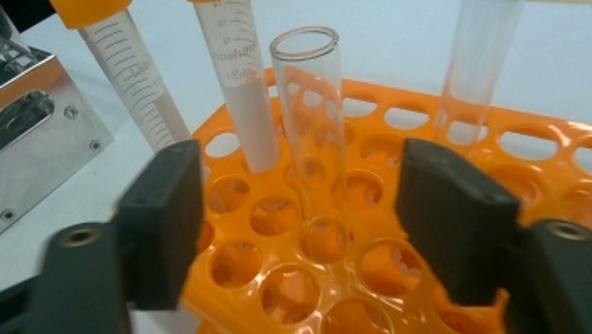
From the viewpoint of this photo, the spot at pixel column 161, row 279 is 7.0cm away.
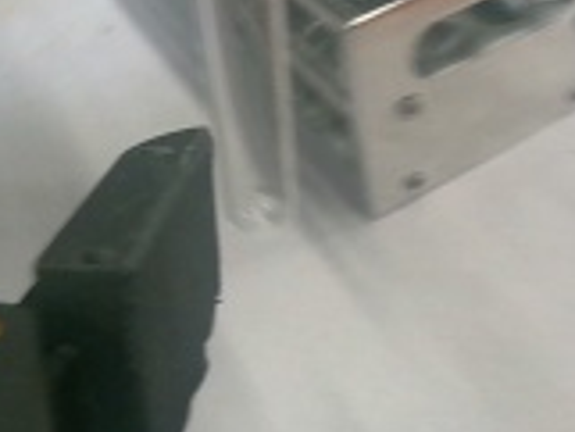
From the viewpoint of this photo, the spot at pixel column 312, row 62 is 23.6cm away.
